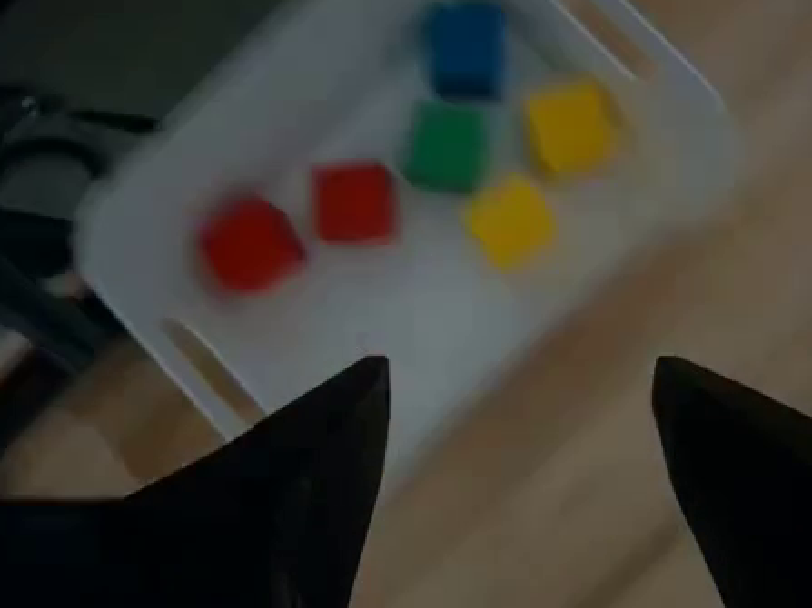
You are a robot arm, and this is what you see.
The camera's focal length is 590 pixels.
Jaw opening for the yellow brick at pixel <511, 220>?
30 millimetres, roughly.
